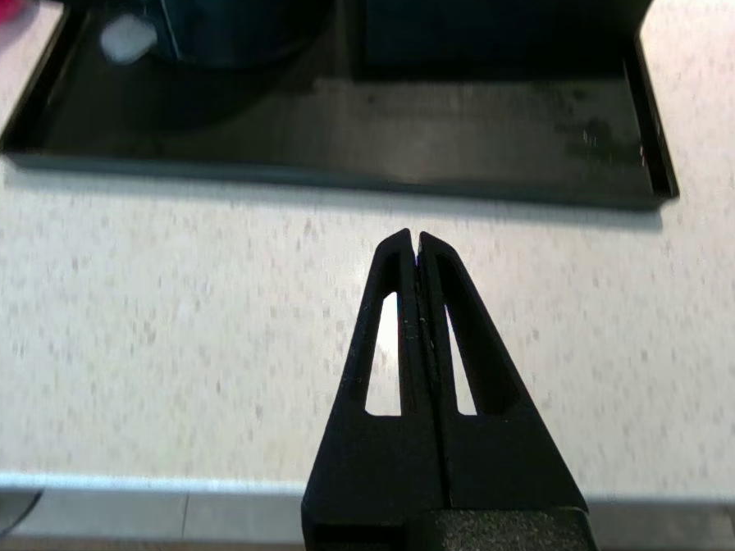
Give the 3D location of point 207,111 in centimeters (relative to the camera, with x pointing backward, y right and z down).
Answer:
(-31.0, -9.2, -9.5)

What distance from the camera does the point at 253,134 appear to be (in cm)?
30.4

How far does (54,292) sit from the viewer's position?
262 mm

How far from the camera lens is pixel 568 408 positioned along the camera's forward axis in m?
0.242

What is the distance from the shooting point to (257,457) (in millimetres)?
230

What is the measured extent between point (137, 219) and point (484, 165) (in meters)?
0.189

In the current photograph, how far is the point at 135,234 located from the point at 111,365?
0.070 meters

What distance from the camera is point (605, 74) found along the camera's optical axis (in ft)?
1.081

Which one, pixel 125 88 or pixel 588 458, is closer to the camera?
pixel 588 458

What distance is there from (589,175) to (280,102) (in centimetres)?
18.0

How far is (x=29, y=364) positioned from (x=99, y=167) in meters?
0.107

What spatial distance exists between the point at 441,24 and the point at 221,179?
0.504 feet

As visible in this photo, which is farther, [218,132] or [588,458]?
[218,132]

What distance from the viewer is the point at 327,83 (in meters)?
0.323

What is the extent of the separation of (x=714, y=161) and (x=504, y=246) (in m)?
0.141

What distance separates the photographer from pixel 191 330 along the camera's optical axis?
0.255 metres

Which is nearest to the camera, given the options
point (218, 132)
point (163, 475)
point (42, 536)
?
point (163, 475)

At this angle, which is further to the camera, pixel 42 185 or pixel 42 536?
pixel 42 536

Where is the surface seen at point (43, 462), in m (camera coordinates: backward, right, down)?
(-0.227, -0.138, 0.080)

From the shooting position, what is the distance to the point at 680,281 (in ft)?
0.891

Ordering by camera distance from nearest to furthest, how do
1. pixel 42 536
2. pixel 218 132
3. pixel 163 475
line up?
pixel 163 475 → pixel 218 132 → pixel 42 536

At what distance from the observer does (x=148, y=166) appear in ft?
0.927

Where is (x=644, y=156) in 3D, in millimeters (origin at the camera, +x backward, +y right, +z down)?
(-301, 157, -67)
